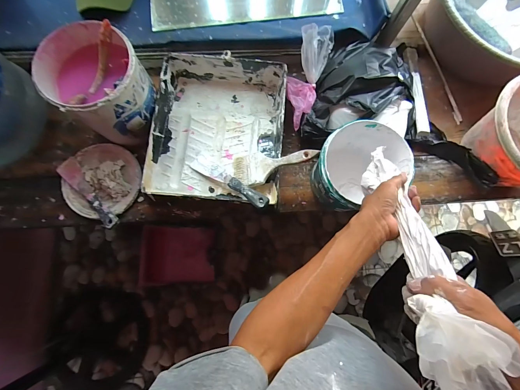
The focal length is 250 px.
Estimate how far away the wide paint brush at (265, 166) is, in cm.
54.1
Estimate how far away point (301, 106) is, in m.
0.567
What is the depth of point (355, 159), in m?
0.457
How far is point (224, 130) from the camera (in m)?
0.565
